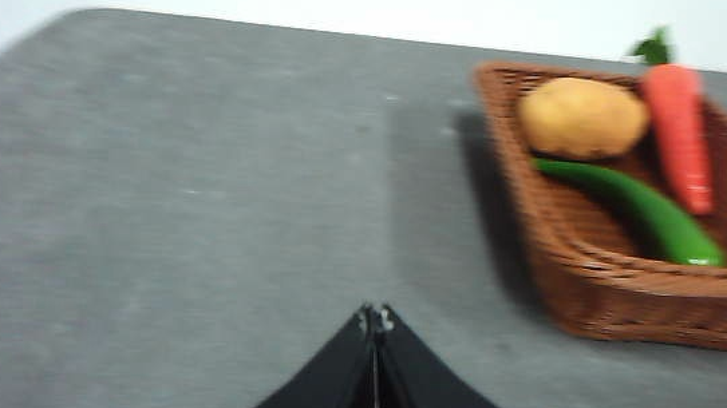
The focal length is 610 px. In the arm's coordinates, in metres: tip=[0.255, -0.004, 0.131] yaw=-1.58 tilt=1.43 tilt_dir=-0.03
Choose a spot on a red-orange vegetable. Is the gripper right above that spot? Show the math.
Red-orange vegetable: pixel (683, 137)
Where the gripper would land: below the image
Gap right in the image ≈ 0.236 m
Gap up in the image ≈ 0.314 m
Image right, in the arm's axes = (cos(yaw), sin(yaw)) = (cos(-1.58), sin(-1.58)) = (-0.009, -1.000)
Image up, in the arm's axes = (-sin(yaw), cos(yaw)) = (1.000, -0.009)
Move = gap right × image right + gap up × image up = 0.236 × (-0.009, -1.000) + 0.314 × (1.000, -0.009) = (0.312, -0.239) m
New position = tip + move = (0.255, -0.004) + (0.312, -0.239) = (0.567, -0.243) m
Distance to move = √(0.312² + (-0.239)²) = 0.393 m
Lined up (within 0.02 m)? 0.393 ≥ 0.02, so no
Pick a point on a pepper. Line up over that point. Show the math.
Pepper: pixel (640, 212)
Where the gripper would land: below the image
Gap right in the image ≈ 0.175 m
Gap up in the image ≈ 0.224 m
Image right, in the arm's axes = (cos(yaw), sin(yaw)) = (cos(-1.58), sin(-1.58)) = (-0.009, -1.000)
Image up, in the arm's axes = (-sin(yaw), cos(yaw)) = (1.000, -0.009)
Move = gap right × image right + gap up × image up = 0.175 × (-0.009, -1.000) + 0.224 × (1.000, -0.009) = (0.222, -0.177) m
New position = tip + move = (0.255, -0.004) + (0.222, -0.177) = (0.477, -0.181) m
Distance to move = √(0.222² + (-0.177)²) = 0.284 m
Lined up before the move (within 0.02 m)? 0.284 ≥ 0.02, so no
